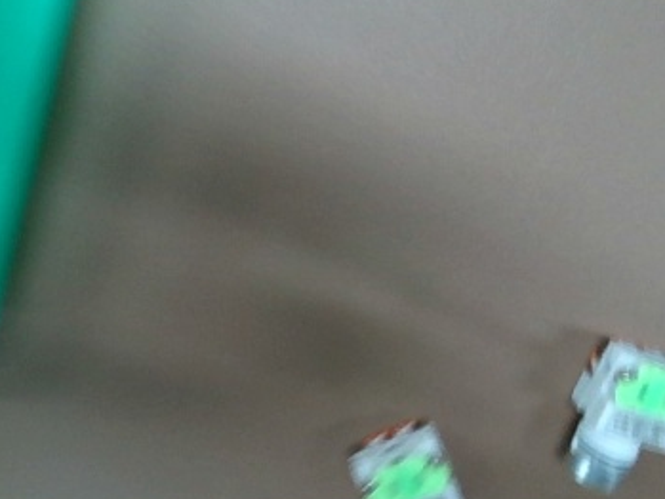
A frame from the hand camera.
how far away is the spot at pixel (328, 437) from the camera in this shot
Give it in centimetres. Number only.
32.4
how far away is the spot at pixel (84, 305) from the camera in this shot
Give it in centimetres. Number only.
29.6
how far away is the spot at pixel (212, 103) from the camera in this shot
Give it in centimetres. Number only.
27.6
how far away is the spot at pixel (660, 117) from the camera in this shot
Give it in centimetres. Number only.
29.1
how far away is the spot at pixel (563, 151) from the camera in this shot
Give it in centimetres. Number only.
29.2
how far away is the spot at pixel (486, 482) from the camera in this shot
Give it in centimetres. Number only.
33.9
